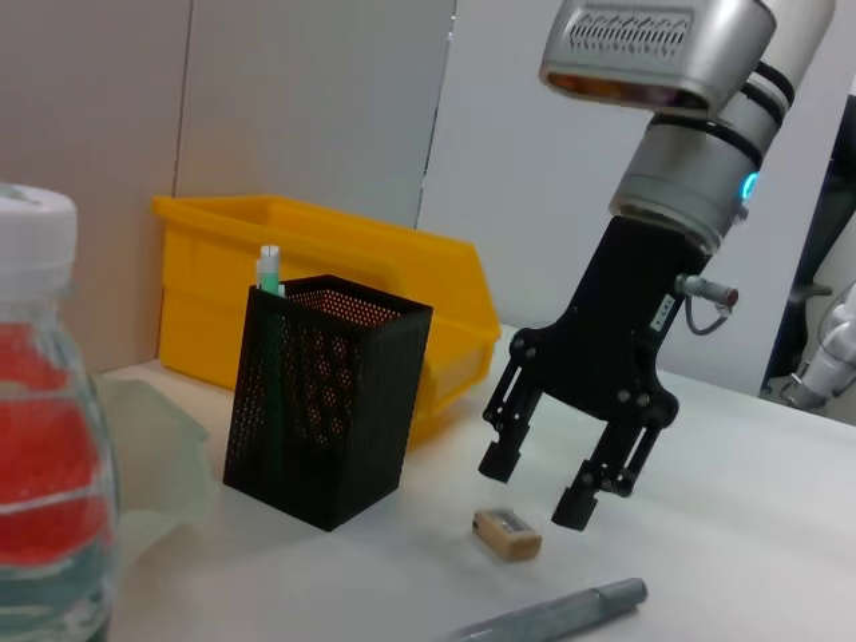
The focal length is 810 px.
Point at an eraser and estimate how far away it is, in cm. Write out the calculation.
Position in the image: (507, 531)
Edges: (478, 511), (532, 556)
Apparent span = √((532 − 478)² + (556 − 511)²) = 70 px
Physical span ≈ 3.5 cm
Distance = focal length × physical span / apparent span = 810 × 3.5 / 70 = 40.5 cm
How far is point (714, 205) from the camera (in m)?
0.360
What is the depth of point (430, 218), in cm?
93.9
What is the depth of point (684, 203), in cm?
35.9
